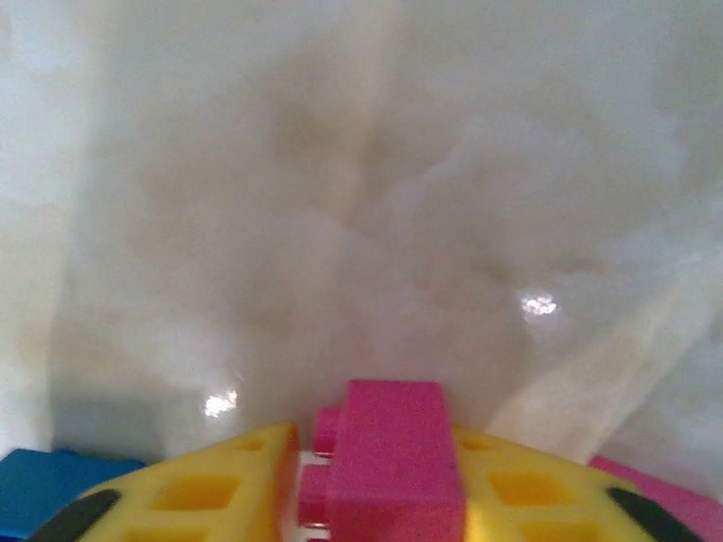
**The point at <338, 288> is how far from the camera? (Unit: mm)**
84

**Give me the range from the camera to the magenta brick at <395, 442>. (Unit: mm)**
70

**Give me the depth of the point at <464, 20>. (Unit: mm)**
69

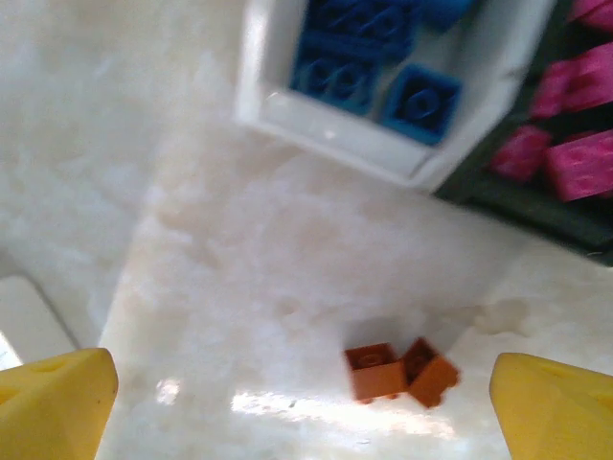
**The containers at <330, 137> is how far from the camera? (Unit: mm)**
204

**Give me the range from the camera to the point at <161, 107>. (Unit: mm)**
237

**Give me the depth of the point at <460, 105>. (Unit: mm)**
194

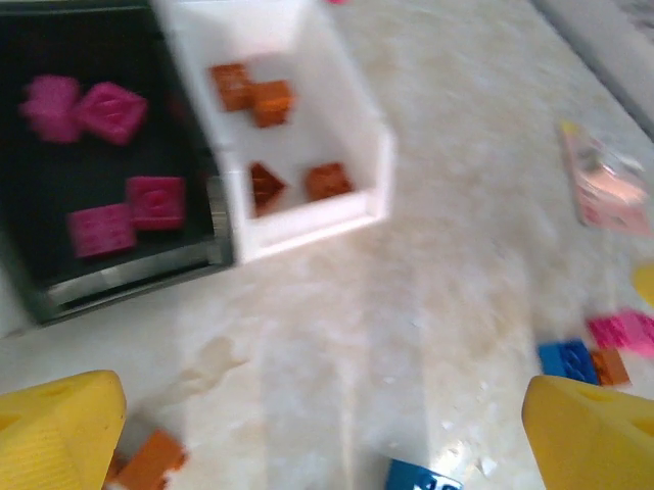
**The point at <214, 161> is how far from the camera? (Unit: mm)**
233

**Give me the range from the camera to the orange brick at <148, 459>. (Unit: mm)**
212

**Give me the depth of the blue brick at <419, 475>. (Unit: mm)**
243

